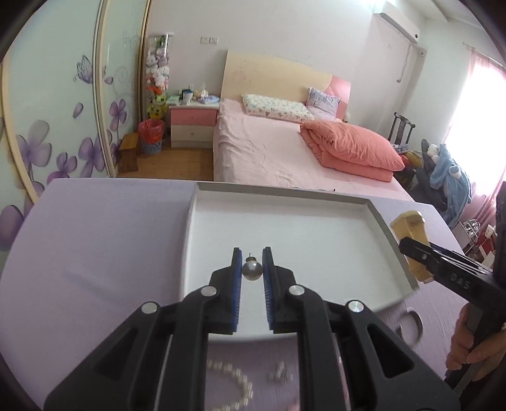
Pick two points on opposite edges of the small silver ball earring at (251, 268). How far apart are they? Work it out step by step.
Physical span ≈ 1.4 cm
Edge pixels: (244, 278), (258, 261)
Span in the image = √((258 − 244)² + (278 − 261)²) = 22 px
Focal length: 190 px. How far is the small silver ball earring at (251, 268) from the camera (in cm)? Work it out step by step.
Depth = focal length × physical span / span in the image = 190 × 1.4 / 22 = 12.1 cm
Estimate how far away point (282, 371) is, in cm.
14.0
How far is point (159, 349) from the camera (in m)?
0.049
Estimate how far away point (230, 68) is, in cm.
153.8
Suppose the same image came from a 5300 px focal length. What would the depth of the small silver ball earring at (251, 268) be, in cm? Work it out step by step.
Depth = focal length × physical span / span in the image = 5300 × 1.4 / 22 = 337.3 cm
